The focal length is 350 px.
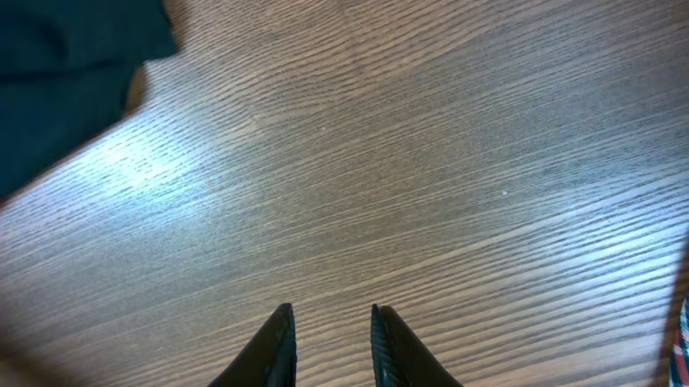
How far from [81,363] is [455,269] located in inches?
12.37

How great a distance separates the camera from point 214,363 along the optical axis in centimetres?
27.6

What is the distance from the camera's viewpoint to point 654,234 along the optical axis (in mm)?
220

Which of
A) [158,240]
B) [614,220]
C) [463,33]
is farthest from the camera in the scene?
[158,240]

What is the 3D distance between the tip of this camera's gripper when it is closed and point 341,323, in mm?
172

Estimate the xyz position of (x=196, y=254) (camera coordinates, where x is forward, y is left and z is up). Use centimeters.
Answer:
(25.2, 10.5, -4.5)

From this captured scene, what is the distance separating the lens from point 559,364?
0.249 meters

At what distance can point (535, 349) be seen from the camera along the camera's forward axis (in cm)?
24.8

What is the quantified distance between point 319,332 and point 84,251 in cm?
18.7

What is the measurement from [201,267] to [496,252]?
0.207 meters

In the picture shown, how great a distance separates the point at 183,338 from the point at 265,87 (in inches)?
8.01

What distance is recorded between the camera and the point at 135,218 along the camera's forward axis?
0.249 m

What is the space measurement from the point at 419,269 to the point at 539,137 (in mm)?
113

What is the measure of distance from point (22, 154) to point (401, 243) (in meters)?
0.272

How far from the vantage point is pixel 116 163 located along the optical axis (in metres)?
0.240

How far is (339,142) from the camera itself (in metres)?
0.222

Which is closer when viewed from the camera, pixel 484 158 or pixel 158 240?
pixel 484 158

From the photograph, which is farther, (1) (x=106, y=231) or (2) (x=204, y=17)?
(1) (x=106, y=231)

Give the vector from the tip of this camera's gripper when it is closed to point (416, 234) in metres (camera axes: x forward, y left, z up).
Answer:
(0.139, -0.050, 0.006)

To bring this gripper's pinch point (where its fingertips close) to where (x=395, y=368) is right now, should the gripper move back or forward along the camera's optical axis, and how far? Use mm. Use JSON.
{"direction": "back", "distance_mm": 31}

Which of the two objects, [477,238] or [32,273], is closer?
[477,238]

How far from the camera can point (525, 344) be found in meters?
0.247

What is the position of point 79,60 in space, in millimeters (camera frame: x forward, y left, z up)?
(224, 169, 85)

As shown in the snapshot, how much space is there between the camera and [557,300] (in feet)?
0.777

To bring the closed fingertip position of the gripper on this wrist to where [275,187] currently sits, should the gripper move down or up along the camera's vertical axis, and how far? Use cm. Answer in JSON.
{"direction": "up", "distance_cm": 3.8}

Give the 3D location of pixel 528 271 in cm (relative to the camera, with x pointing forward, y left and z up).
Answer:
(23.3, -12.6, -5.3)

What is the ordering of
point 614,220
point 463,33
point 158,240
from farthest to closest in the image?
point 158,240 > point 614,220 > point 463,33
